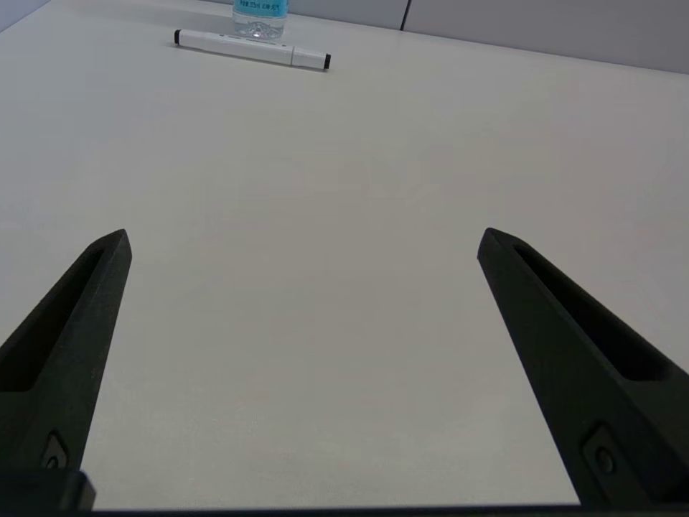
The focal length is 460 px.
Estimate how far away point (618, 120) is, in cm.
44.6
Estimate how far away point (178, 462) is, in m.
0.17
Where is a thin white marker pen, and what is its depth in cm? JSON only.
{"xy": [232, 45], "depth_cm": 44.6}
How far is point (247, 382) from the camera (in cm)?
19.8
